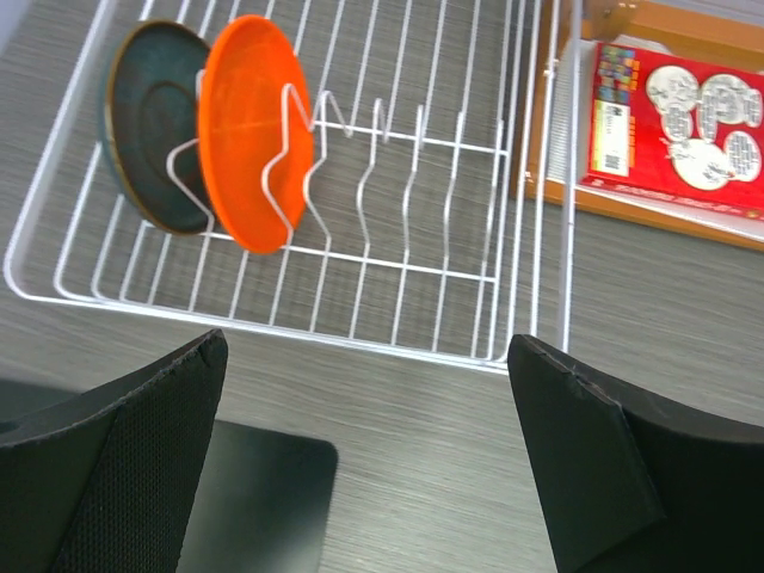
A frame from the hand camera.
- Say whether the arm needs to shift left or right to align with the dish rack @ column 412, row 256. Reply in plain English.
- Aligning the TCP with the dish rack @ column 412, row 256 requires a shift to the right.
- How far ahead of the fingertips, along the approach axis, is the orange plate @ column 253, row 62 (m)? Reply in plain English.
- Moving straight along its axis, the tool tip reaches the level of the orange plate @ column 253, row 62 after 0.218 m.
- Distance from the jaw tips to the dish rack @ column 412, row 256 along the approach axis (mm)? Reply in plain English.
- In the pointing direction, the distance still to close between the jaws and the dish rack @ column 412, row 256 is 183 mm.
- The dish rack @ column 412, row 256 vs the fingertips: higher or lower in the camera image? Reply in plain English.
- In the camera image, the dish rack @ column 412, row 256 appears higher than the fingertips.
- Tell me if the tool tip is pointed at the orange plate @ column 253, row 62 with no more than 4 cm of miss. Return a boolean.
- False
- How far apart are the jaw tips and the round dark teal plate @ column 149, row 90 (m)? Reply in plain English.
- The gap between the jaw tips and the round dark teal plate @ column 149, row 90 is about 0.252 m.
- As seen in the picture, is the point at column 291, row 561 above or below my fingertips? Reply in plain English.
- The point at column 291, row 561 appears below the fingertips in the picture.
